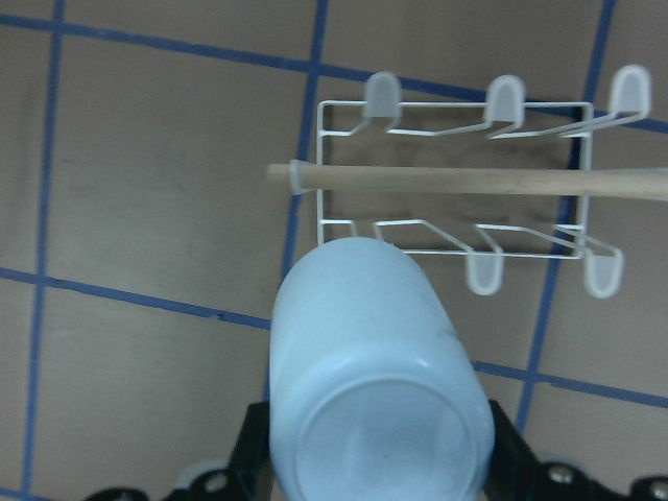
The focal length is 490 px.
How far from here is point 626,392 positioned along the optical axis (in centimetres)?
44.2

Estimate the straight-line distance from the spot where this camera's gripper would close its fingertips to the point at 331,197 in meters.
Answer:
0.298

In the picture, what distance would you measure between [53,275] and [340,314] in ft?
1.437

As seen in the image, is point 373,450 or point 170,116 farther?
point 170,116

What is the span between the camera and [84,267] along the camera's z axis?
46.9 cm

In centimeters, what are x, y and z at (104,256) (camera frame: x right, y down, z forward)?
(-22.2, 0.5, 46.6)

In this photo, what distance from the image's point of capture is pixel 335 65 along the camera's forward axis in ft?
1.393

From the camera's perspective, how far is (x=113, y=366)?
481mm

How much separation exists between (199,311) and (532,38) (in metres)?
0.384

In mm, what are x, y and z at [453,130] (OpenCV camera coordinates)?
(102, -104, 422)

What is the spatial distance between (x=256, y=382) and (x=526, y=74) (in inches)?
14.62

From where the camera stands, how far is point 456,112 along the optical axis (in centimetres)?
42.1

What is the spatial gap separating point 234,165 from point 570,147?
29.6cm

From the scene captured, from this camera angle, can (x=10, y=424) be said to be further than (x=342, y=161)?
Yes

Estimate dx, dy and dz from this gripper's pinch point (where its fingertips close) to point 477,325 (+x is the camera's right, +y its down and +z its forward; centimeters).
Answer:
(11.8, 1.1, 28.5)

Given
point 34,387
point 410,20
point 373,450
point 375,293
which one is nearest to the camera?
point 373,450

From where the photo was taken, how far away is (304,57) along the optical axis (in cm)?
42.6

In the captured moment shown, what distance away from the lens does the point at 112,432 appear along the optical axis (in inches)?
19.34

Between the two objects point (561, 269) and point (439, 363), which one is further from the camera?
point (561, 269)

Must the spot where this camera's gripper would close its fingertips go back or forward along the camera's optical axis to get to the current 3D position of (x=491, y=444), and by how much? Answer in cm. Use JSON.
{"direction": "back", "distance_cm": 3.1}

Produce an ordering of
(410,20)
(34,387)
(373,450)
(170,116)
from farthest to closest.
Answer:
(34,387), (170,116), (410,20), (373,450)

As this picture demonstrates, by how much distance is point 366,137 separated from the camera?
0.430m

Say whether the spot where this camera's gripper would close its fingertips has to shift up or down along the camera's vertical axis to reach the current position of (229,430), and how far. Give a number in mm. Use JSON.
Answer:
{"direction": "down", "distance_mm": 120}

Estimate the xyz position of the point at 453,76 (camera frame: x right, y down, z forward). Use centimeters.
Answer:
(10.1, -15.0, 41.7)

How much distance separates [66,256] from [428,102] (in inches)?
14.55

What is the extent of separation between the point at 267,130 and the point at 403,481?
36.5cm

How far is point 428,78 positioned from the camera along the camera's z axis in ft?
1.376
